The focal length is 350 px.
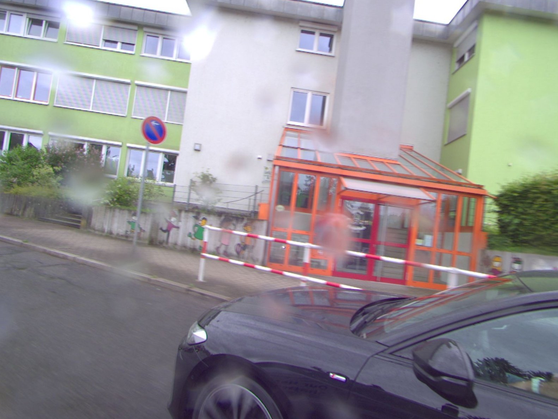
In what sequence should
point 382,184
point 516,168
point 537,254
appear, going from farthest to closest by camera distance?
point 516,168, point 382,184, point 537,254

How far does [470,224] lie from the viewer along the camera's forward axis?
36.8 feet

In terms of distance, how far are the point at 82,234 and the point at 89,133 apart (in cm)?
919

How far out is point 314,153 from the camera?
11.6 metres

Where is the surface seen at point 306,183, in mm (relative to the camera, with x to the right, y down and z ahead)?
(762, -699, 9614)

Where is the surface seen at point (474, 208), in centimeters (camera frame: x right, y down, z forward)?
(648, -4, 1109)

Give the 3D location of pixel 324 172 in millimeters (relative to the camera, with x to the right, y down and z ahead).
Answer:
(1255, -982, 9441)

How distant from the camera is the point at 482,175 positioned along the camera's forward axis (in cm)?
1320

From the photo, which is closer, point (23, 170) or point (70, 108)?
point (23, 170)

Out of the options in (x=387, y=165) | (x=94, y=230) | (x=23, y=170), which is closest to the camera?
(x=387, y=165)

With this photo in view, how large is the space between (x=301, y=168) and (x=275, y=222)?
1.60 metres

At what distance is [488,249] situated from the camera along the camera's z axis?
30.7 ft

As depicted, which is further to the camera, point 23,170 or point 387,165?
point 23,170

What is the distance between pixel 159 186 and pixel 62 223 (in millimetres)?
5924

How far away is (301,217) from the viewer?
11631 millimetres

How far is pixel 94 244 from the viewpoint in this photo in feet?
32.9

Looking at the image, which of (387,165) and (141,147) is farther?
(141,147)

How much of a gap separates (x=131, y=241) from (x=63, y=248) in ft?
8.76

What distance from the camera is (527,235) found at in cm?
853

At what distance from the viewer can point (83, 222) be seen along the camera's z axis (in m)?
12.4

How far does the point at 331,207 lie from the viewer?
11.7 meters

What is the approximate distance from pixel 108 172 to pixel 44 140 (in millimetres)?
3422

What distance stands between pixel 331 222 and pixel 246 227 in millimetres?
3425
